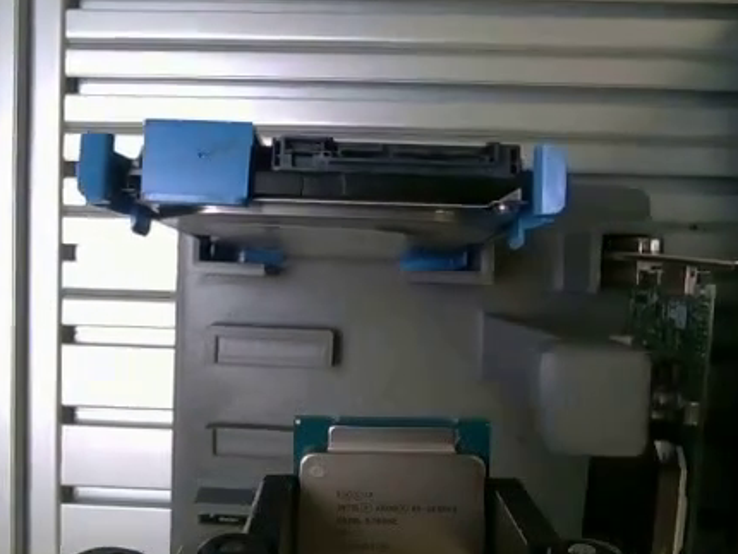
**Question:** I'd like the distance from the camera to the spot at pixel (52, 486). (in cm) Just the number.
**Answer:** 32

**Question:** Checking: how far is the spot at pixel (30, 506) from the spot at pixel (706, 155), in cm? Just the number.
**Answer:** 37

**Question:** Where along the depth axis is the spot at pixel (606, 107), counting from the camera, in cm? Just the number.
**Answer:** 32

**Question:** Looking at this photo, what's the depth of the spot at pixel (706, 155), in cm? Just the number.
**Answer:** 32

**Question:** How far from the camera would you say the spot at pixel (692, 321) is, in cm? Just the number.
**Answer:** 25

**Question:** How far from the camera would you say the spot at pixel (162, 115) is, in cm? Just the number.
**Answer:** 32

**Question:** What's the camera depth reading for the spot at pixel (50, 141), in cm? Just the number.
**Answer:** 32

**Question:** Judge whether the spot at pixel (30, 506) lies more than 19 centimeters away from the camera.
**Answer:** Yes.

